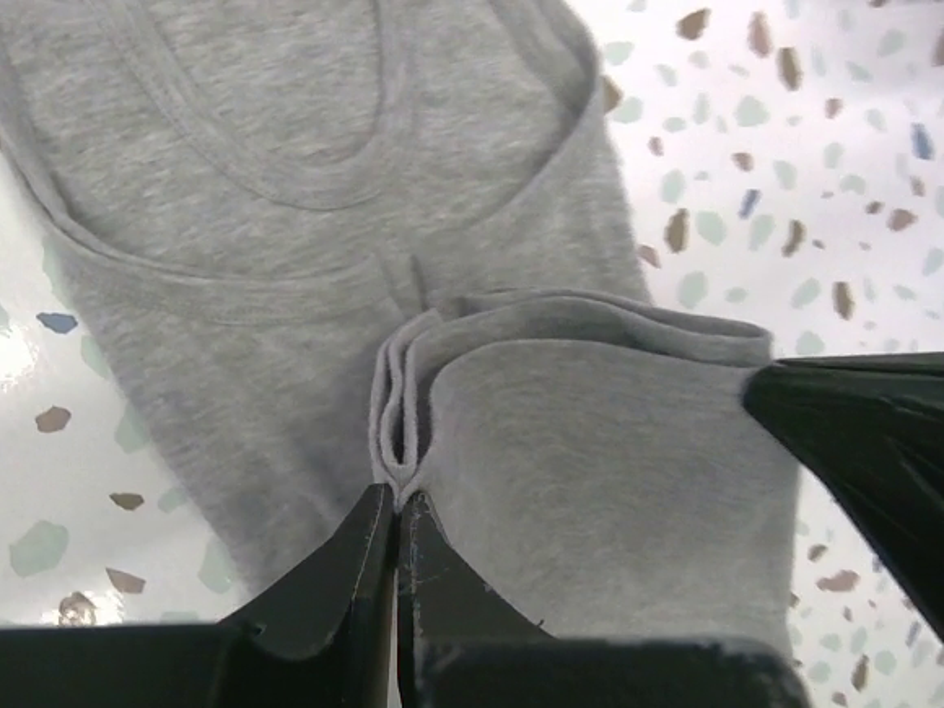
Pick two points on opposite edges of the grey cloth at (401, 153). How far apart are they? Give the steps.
Real size ≈ 22.4 cm
Edge pixels: (75, 305), (596, 63)
Size in pixels = sqrt((596 - 75)^2 + (305 - 63)^2) = 574 px
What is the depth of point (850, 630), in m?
0.350
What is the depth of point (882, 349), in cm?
34.4
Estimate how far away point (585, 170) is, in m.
0.265
